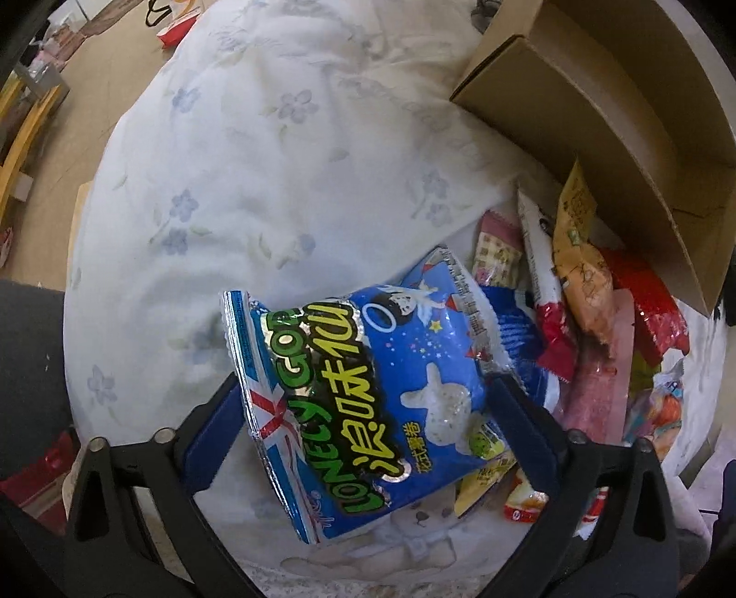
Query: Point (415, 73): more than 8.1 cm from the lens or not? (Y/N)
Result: Y
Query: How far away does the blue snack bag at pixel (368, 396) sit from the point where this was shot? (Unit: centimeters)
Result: Looks like 8.8 cm.
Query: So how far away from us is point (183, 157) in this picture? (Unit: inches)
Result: I'd say 4.3 in.
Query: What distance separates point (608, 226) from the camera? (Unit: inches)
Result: Close to 6.3 in.
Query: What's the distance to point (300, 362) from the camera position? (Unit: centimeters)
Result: Around 8.9 cm.
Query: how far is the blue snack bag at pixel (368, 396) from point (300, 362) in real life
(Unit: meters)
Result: Looks like 0.025 m.
